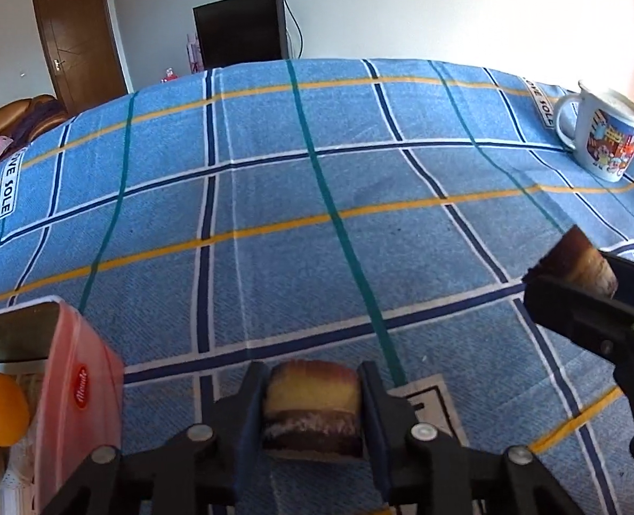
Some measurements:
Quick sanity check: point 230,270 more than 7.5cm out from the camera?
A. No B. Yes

B.

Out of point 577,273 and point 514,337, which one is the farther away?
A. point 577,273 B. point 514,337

B.

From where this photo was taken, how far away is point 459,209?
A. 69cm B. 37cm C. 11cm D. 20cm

D.

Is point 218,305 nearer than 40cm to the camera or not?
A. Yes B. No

A.

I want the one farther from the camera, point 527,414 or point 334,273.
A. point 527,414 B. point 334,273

B.

